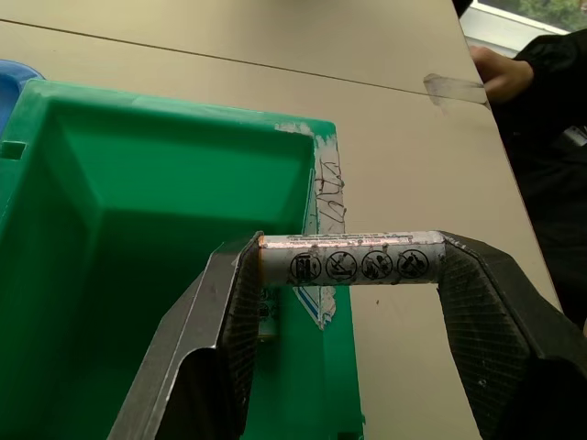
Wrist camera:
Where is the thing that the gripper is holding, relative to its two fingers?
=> The battery is held between the two fingers of the gripper.
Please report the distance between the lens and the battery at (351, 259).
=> ~9.3 centimetres
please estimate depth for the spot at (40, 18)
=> ~23.8 centimetres
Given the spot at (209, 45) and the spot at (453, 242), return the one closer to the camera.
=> the spot at (453, 242)
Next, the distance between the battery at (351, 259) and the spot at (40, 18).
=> ~27.3 centimetres
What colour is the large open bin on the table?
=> The large open bin is green.
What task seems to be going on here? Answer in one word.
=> Sorting
